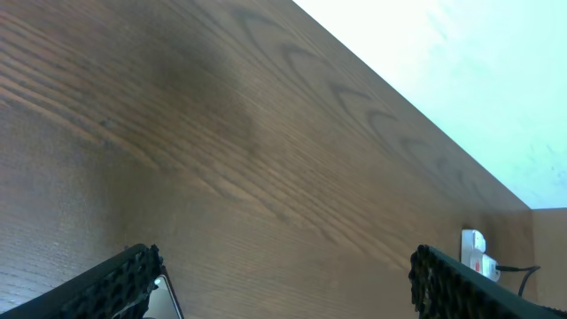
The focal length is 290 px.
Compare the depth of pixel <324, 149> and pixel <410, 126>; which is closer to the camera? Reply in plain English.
That would be pixel <324, 149>.
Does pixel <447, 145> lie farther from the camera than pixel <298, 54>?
yes
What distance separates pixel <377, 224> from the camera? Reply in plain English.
Looks like 502 mm.
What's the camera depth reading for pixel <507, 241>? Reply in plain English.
798 mm.
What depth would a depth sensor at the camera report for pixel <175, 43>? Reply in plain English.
Roughly 352 mm.
